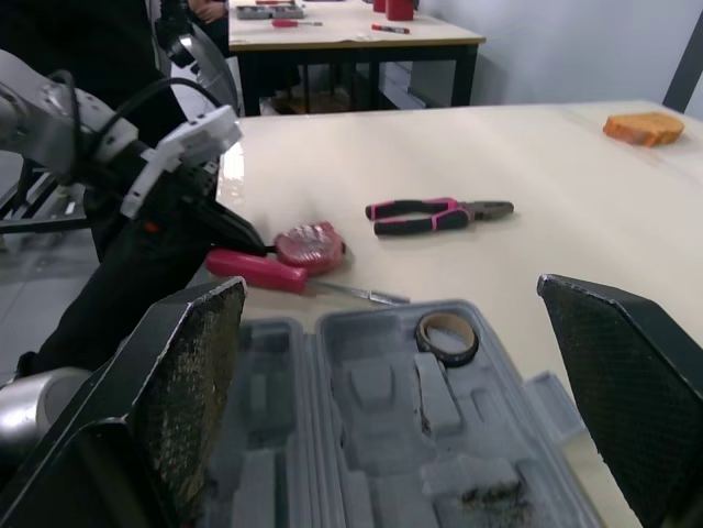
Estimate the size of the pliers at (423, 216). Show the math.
Physical span ≈ 14.5 cm
Endpoints: (370, 219), (512, 212)
Span in pixels = √((512 − 370)² + (219 − 212)²) = 142 px
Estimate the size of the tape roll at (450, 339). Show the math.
Physical span ≈ 4.2 cm
Endpoints: (419, 324), (475, 352)
Span in pixels = √((475 − 419)² + (352 − 324)²) = 63 px
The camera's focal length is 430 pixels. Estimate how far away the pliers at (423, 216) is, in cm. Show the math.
Depth = focal length × physical span / span in pixels = 430 × 14.5 / 142 = 43.9 cm
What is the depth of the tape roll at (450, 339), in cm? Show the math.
Depth = focal length × physical span / span in pixels = 430 × 4.2 / 63 = 28.7 cm
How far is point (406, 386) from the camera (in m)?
0.265
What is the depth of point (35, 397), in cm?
30.7
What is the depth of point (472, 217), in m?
0.430
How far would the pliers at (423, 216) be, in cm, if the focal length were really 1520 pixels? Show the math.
Depth = focal length × physical span / span in pixels = 1520 × 14.5 / 142 = 155.2 cm
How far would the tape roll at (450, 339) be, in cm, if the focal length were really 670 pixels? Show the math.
Depth = focal length × physical span / span in pixels = 670 × 4.2 / 63 = 44.7 cm
